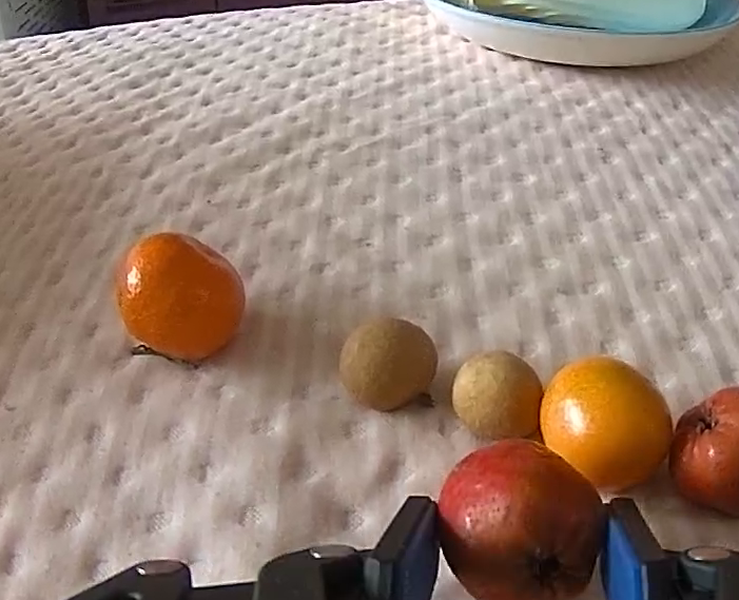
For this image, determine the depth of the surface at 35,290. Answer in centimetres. I'd estimate 27 centimetres.
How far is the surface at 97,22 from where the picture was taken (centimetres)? The surface at 97,22 sits about 176 centimetres away.
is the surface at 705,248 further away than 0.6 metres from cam no
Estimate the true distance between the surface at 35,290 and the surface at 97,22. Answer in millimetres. Best guess: 1724 millimetres.
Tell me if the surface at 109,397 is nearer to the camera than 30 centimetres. yes
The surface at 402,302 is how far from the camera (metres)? I'd say 0.25 metres.
